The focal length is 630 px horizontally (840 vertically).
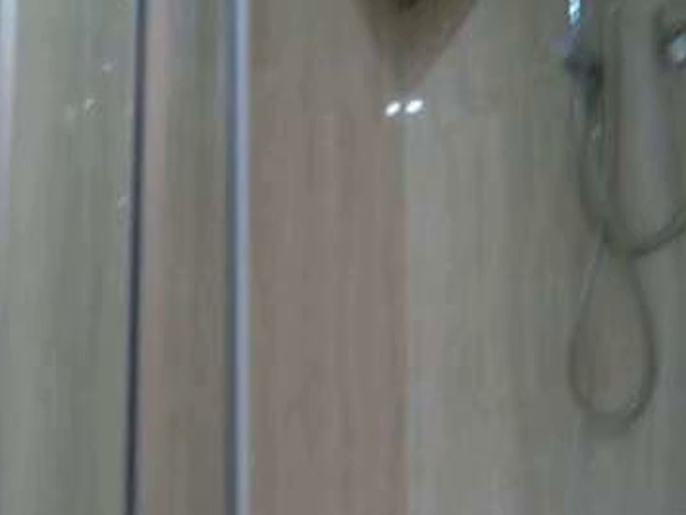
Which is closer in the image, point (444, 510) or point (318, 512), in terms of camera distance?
point (318, 512)

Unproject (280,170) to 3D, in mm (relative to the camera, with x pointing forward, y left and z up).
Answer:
(1089, 110, 111)

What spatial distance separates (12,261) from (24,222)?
0.040m

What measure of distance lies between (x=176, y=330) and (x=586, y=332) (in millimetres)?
648

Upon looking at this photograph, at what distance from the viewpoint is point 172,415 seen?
0.872m

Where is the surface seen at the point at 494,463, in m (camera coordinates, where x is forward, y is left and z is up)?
(1.118, -0.261, -0.272)

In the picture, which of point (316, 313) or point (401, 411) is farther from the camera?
point (401, 411)

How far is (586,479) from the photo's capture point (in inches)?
40.03

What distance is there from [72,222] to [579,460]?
812 millimetres

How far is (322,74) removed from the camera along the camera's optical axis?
3.915 ft

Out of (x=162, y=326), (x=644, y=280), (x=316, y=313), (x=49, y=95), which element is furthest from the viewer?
(x=316, y=313)

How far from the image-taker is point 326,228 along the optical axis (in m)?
1.156

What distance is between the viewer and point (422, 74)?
52.89 inches

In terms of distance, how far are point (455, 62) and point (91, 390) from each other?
0.849 metres

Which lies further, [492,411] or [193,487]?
[492,411]

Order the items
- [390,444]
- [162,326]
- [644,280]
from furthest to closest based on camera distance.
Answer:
[390,444]
[644,280]
[162,326]

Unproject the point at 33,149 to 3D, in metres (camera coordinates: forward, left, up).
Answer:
(0.748, 0.382, 0.102)

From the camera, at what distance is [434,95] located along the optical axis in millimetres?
1317

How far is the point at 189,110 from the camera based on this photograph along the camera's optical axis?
95.6cm

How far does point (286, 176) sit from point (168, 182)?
242mm

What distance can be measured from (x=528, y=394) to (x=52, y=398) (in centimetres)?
76.4

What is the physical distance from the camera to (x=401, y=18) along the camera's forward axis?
53.74 inches

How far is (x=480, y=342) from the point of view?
1.170 m
